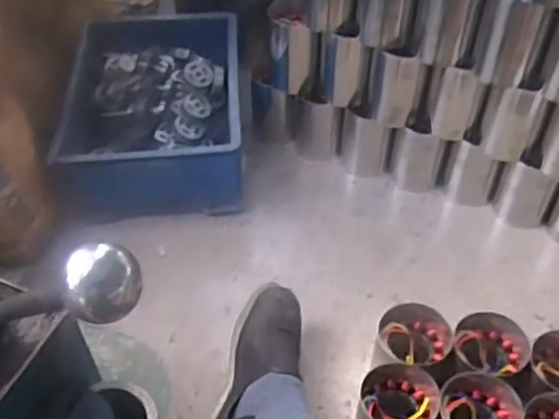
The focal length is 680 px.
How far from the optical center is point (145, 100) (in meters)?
1.146

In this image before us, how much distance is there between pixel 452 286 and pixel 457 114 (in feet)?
0.848

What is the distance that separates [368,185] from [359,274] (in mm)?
193

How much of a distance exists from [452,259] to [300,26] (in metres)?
0.437

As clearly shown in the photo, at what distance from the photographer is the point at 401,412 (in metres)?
0.827

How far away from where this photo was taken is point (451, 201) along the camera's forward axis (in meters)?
1.193

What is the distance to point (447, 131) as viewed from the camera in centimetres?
108.0

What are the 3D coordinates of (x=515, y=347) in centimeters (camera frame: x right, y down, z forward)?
(29.4, 17.2, 85.8)

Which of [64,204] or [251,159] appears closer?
[64,204]

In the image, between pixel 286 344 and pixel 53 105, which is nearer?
pixel 286 344

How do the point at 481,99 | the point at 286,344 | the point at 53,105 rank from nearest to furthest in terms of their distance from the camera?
the point at 286,344 → the point at 481,99 → the point at 53,105

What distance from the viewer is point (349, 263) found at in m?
1.070

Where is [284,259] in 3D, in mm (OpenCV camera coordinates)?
(8, 80, 1082)

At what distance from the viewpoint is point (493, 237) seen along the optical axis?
3.728ft

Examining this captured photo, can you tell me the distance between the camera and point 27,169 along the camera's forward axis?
40.18 inches

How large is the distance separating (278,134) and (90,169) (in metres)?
0.359

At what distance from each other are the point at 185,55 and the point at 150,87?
11.1 cm

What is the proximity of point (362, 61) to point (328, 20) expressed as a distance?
0.080 m

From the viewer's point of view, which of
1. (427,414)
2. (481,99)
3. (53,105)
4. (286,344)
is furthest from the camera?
(53,105)

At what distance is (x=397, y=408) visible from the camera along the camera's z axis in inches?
32.61

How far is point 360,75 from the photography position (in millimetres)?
1085

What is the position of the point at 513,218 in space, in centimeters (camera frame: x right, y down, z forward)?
(37.1, 1.6, 110.7)

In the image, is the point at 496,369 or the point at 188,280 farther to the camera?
the point at 188,280
